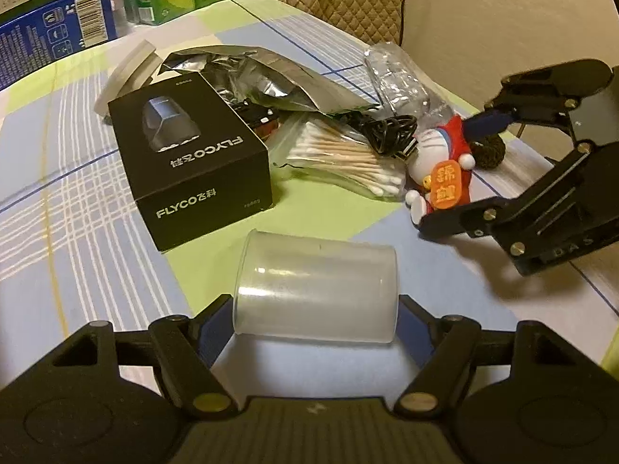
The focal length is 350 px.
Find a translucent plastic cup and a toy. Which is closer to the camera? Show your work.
Translucent plastic cup: pixel (297, 288), depth ≈ 14.8 cm
Toy: pixel (442, 162), depth ≈ 20.5 cm
Comparison: 14.8 < 20.5
Closer: translucent plastic cup
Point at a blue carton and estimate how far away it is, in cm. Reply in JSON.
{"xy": [76, 22], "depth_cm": 34.4}
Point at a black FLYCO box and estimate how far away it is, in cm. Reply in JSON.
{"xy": [197, 170], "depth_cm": 18.0}
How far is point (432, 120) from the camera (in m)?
0.22
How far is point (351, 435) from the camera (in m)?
0.05
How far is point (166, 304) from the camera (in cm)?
17.5
